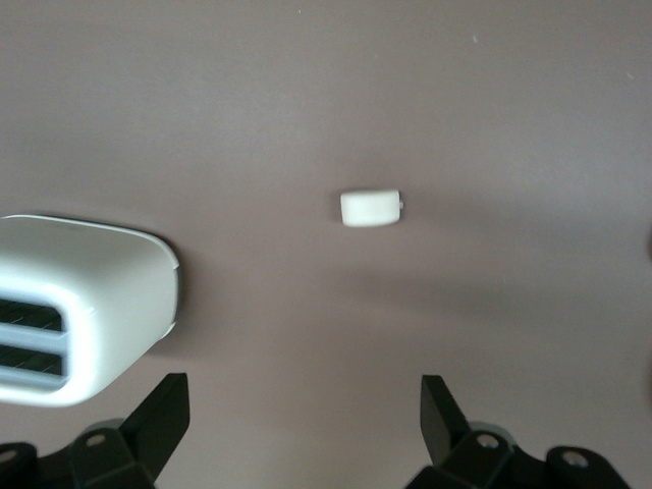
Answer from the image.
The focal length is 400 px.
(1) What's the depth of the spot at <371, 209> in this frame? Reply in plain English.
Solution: Looks like 40.7 centimetres.
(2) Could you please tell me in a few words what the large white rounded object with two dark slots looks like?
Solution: A white toaster
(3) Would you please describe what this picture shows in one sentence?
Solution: A white toaster-like object and a small white rounded block rest on a plain greyish surface, with two black gripper fingers at the bottom edge.
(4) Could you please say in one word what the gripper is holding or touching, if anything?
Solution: Nothing
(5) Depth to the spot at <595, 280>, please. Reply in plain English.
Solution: Roughly 45.1 centimetres from the viewpoint.
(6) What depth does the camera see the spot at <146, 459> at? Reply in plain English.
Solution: It's roughly 11.9 centimetres from the lens.
